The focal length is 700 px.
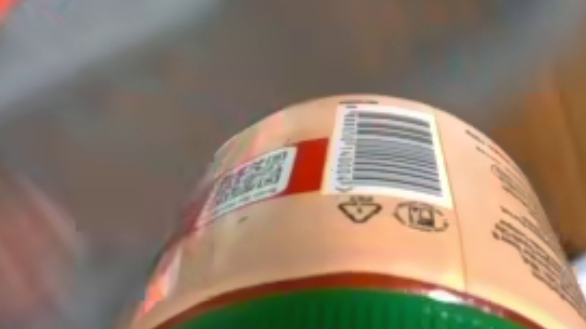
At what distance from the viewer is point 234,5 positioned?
43.5 centimetres

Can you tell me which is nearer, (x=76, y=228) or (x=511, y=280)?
(x=511, y=280)

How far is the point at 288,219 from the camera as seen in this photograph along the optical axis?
7.9cm

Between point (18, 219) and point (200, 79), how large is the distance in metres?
0.136

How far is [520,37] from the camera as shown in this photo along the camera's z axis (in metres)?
0.250

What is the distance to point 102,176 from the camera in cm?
44.7

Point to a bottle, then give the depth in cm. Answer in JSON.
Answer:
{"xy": [375, 211], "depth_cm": 7.8}

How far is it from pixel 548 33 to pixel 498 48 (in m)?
0.019

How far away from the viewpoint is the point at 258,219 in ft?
0.266

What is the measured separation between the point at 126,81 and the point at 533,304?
38.2cm

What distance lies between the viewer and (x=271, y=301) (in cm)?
6.8

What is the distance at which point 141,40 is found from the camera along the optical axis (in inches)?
16.41

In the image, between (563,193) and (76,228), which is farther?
(563,193)

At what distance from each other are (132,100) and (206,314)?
37.9cm

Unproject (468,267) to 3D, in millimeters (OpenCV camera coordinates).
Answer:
(18, 11, 72)

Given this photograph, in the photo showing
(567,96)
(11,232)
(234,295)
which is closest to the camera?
(234,295)

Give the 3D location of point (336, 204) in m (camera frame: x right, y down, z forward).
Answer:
(0.005, 0.004, 0.079)

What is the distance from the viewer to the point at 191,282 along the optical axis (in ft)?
0.254
